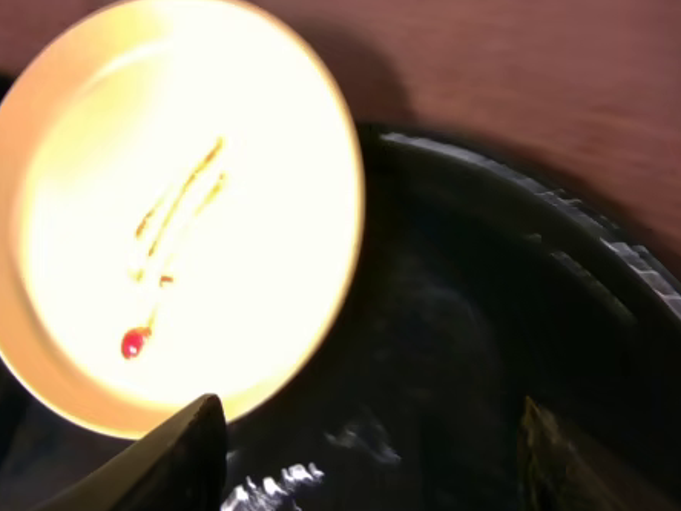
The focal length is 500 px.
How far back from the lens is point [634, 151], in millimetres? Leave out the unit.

190

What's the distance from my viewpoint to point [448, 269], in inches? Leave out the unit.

7.8

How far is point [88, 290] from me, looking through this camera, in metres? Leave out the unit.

0.243

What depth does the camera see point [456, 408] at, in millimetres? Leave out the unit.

182

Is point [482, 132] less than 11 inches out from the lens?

Yes

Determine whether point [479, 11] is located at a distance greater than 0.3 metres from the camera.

No

